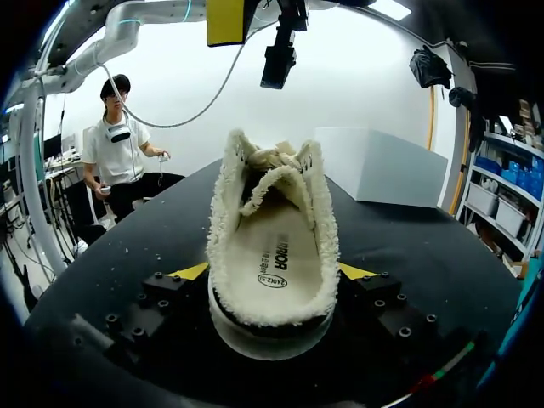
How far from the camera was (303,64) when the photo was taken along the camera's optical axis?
1.059 metres

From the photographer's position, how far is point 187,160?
54.37 inches

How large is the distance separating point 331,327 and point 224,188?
0.112 meters

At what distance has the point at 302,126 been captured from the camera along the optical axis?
1.261 m

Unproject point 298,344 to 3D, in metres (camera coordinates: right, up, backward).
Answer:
(0.013, -0.070, -0.067)

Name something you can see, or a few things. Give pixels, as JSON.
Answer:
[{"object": "insole", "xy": [274, 256]}]

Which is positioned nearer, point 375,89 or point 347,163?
point 347,163

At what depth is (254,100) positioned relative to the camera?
1192 millimetres

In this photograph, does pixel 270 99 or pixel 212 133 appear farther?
pixel 212 133

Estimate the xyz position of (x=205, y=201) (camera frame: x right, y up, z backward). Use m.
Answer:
(-0.104, 0.001, -0.259)

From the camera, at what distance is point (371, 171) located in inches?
11.72

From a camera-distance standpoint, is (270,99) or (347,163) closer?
(347,163)

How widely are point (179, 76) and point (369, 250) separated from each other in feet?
5.518

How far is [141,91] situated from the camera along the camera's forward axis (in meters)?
1.075

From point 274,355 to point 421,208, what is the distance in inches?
17.04

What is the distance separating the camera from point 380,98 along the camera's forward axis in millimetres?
1092

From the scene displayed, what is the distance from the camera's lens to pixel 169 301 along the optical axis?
0.199 feet

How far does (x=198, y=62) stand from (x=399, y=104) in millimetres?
1730
